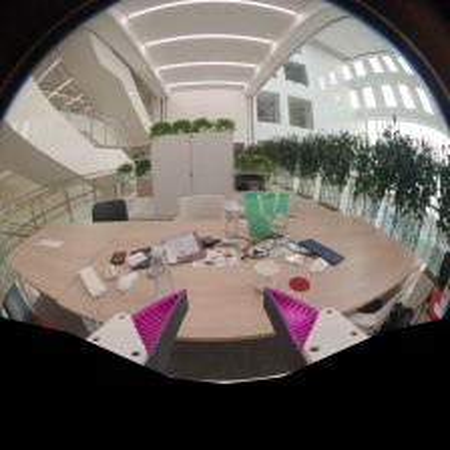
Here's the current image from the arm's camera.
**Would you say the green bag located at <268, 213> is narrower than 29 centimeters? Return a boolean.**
true

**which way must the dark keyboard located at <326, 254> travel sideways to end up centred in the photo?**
left

